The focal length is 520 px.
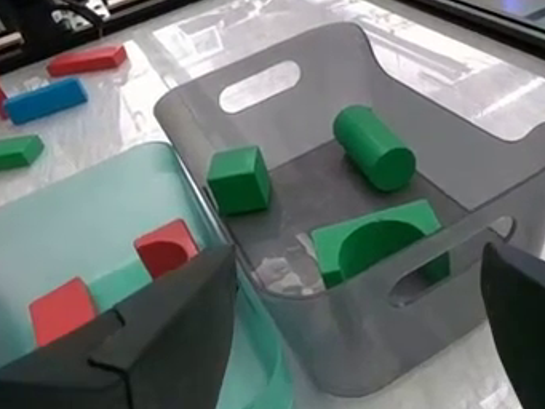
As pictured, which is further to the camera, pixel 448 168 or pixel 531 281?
pixel 448 168

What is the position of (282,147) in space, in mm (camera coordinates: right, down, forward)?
(7, -39, 354)

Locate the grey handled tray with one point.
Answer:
(510,174)

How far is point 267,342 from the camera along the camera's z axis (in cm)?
22.3

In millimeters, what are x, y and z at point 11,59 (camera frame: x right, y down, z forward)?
(-328, -184, 675)

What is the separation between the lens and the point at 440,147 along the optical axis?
279 millimetres

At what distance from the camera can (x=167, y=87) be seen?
517 mm

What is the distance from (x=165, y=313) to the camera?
0.243 feet

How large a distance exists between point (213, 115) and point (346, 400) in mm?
184

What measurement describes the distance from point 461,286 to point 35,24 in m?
0.639

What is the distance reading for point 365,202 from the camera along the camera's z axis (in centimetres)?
30.9

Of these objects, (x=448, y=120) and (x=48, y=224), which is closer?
(x=448, y=120)

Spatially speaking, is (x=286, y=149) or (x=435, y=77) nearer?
(x=286, y=149)

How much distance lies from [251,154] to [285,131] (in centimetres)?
4.4

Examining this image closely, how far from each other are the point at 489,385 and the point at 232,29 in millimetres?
490

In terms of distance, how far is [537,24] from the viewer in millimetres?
403

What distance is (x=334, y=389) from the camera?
0.221 m

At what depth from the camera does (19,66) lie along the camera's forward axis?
0.679 meters
